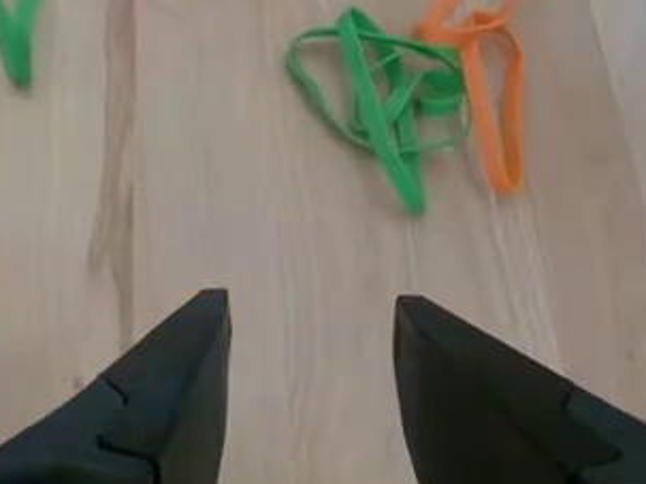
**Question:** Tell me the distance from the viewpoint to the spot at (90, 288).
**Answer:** 202 millimetres

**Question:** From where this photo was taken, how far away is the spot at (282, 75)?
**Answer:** 243 millimetres

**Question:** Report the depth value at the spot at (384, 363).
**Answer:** 221 millimetres

